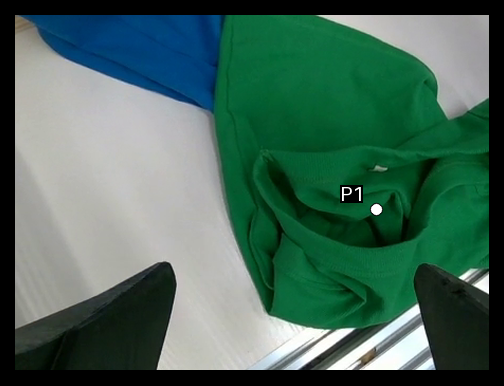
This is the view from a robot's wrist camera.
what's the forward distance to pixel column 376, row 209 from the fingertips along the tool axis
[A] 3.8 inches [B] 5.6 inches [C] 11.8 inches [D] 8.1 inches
B
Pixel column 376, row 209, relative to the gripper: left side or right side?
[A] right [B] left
A
